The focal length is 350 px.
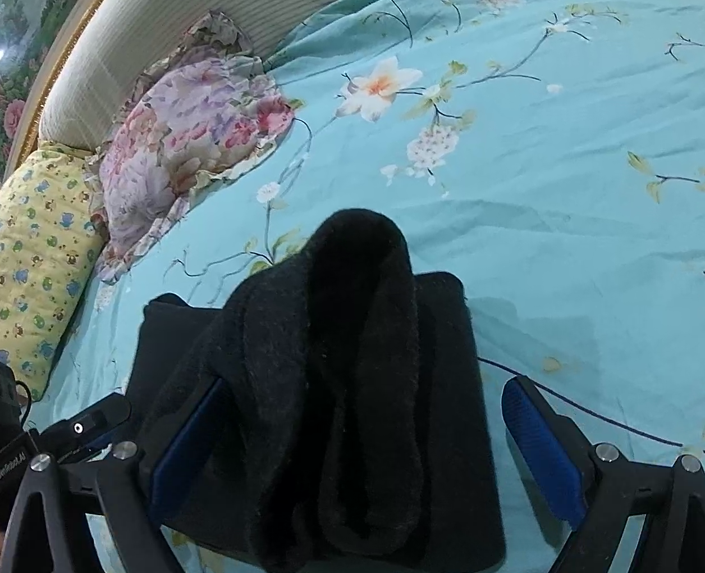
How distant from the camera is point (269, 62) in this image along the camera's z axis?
44.3 cm

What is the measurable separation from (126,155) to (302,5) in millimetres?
382

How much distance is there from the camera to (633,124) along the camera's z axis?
0.467 feet

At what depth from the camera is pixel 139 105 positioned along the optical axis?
17.48 inches

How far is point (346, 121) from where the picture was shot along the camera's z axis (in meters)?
0.349

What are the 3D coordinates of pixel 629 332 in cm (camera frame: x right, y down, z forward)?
(11.2, 1.9, 10.7)

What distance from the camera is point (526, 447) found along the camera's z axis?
0.294ft

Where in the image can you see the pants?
(335, 416)

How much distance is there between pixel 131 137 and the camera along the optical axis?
0.466 meters

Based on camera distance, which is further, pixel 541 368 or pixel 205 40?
pixel 205 40

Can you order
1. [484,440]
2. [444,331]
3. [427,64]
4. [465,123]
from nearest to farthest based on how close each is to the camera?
[484,440] → [444,331] → [465,123] → [427,64]

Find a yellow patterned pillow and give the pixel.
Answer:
(15, 270)

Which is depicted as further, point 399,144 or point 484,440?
point 399,144

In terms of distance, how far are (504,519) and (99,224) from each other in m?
0.762

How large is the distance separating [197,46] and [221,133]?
0.182 meters

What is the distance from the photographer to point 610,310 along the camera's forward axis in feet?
0.382

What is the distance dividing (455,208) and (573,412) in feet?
0.446

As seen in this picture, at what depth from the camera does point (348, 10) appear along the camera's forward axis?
0.381m

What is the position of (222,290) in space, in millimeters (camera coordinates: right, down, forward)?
(-122, 4, 309)
